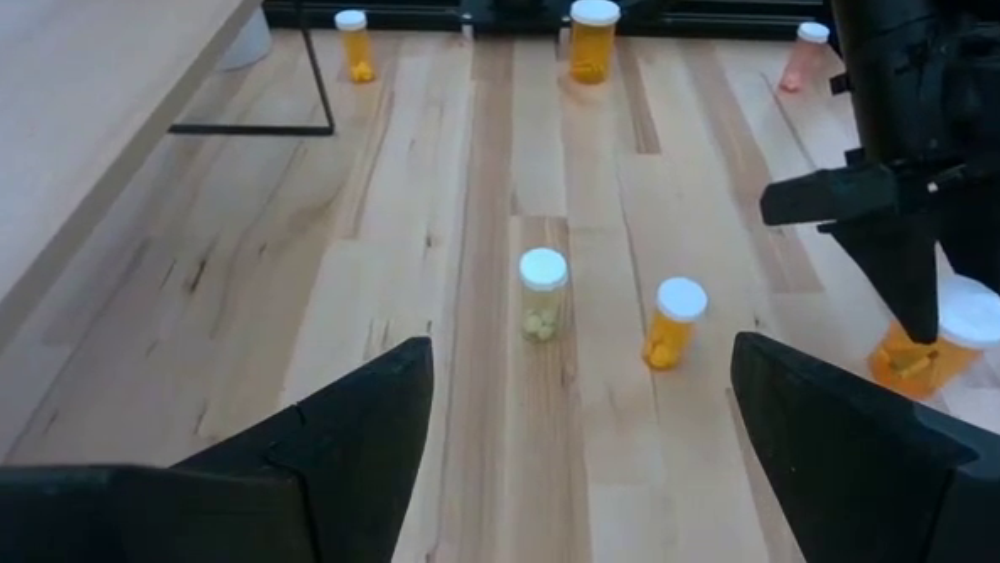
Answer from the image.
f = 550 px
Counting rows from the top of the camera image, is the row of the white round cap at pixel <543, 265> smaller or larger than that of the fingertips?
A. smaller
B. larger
A. smaller
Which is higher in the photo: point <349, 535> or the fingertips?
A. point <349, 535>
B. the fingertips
B. the fingertips
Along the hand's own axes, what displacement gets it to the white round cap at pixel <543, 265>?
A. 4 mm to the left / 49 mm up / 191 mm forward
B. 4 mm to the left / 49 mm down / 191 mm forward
B. 4 mm to the left / 49 mm down / 191 mm forward
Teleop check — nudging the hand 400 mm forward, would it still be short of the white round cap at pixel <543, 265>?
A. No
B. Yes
A. No
